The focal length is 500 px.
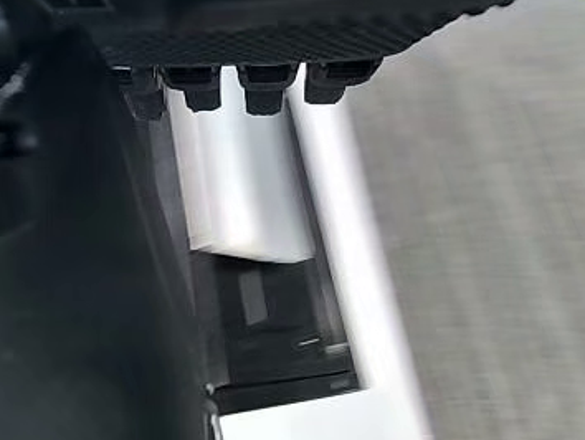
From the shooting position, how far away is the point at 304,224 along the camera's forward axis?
26.66 inches

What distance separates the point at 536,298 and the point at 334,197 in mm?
295

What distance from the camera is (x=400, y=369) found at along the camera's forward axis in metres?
0.714

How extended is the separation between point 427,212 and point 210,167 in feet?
1.099

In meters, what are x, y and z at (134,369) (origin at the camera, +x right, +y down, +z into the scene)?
(-0.020, 0.019, 0.062)

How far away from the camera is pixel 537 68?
0.684 m

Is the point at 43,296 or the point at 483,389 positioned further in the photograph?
the point at 483,389

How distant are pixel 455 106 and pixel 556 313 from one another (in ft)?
0.991

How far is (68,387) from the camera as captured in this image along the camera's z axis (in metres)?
0.058

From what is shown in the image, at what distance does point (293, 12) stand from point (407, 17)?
14mm

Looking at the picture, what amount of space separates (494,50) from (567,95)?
11.6 centimetres

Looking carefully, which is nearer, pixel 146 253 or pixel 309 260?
pixel 146 253

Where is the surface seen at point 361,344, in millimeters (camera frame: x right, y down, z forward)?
(85, 162, 667)

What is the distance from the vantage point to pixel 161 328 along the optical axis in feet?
0.211

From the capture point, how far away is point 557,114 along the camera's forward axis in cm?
66.3

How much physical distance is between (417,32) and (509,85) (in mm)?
702

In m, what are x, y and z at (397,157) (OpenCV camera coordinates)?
(0.154, -0.094, 0.780)

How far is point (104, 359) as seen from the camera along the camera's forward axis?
5.9 cm

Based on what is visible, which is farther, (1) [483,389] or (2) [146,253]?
(1) [483,389]

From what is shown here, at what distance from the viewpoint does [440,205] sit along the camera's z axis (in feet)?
2.388

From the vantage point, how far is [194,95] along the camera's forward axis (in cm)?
11.4
